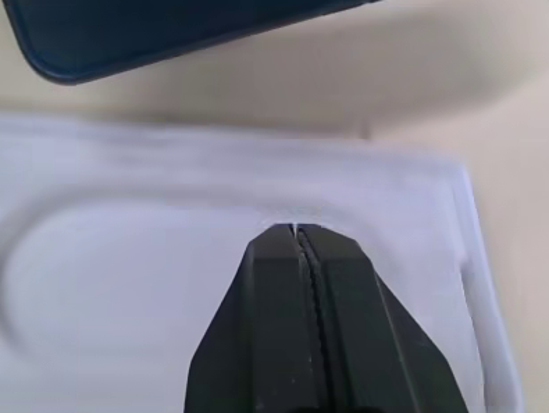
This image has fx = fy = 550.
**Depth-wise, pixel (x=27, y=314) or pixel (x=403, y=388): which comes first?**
pixel (x=403, y=388)

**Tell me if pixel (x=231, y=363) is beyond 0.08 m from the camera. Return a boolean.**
False

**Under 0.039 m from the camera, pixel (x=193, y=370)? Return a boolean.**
False

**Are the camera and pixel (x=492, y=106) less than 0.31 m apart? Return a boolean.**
True

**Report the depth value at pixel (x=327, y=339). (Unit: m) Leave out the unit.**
0.065

